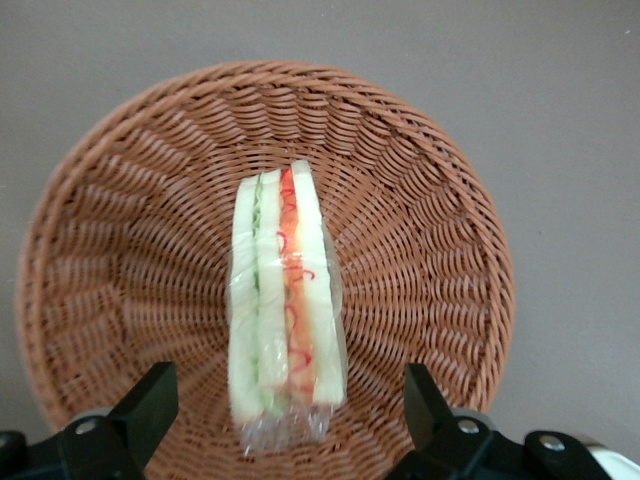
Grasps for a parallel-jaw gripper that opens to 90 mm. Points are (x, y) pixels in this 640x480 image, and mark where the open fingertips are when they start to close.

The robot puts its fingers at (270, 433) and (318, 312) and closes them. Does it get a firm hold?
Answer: No

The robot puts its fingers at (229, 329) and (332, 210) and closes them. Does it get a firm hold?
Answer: No

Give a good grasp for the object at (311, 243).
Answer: [[205, 304], [361, 280]]

